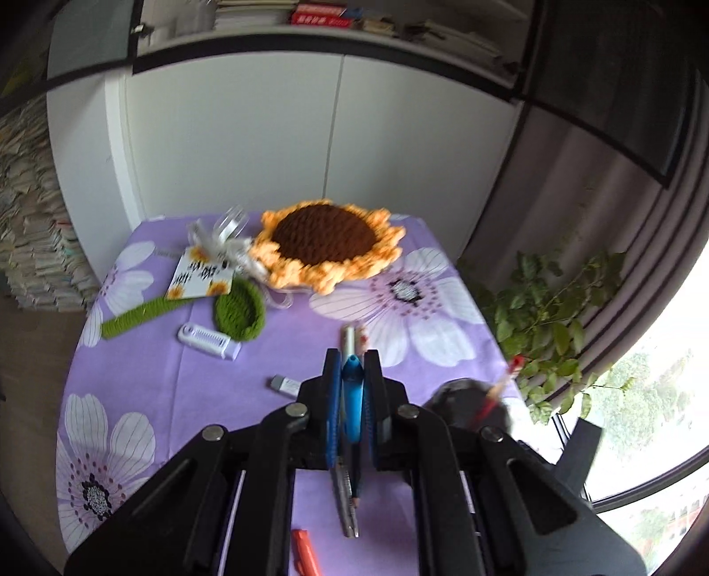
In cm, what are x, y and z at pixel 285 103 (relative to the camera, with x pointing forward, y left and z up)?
(48.3, 15.7, 41.1)

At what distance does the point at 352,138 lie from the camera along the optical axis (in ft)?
1.921

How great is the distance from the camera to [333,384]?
0.094 meters

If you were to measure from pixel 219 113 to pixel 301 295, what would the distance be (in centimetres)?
47.7

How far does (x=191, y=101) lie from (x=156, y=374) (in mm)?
559

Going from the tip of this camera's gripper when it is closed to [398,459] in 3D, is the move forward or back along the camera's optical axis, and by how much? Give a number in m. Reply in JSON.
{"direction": "back", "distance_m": 0.065}

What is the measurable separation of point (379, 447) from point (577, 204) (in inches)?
30.63

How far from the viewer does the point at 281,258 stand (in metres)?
0.328

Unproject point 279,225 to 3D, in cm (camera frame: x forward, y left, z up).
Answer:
(34.9, 10.3, 8.6)

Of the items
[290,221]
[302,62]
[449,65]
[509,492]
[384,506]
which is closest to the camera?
[509,492]

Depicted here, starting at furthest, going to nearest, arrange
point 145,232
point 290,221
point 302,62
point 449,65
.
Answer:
point 449,65, point 302,62, point 145,232, point 290,221

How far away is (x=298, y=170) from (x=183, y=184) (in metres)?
0.302

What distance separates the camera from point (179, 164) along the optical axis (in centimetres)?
50.9

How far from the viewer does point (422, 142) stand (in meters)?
0.623

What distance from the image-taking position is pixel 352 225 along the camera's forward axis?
33.7 centimetres

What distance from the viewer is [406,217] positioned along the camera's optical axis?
1.751ft

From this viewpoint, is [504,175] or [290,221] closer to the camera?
[290,221]

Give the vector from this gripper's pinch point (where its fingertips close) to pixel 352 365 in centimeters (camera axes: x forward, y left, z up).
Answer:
(-1.5, 0.1, 0.2)

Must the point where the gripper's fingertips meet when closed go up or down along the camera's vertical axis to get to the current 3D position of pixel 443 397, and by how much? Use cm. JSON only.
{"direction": "down", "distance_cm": 4.1}

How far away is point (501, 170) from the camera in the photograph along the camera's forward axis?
75.0 cm

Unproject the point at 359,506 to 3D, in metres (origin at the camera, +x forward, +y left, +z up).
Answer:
(0.185, -0.003, -0.192)

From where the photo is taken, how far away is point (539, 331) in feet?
1.804

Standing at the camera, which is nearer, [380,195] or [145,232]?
[145,232]

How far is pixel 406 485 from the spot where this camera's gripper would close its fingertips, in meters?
0.172

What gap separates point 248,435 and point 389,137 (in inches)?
27.14

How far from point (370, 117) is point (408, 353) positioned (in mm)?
541

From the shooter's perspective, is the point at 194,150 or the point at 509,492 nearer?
the point at 509,492
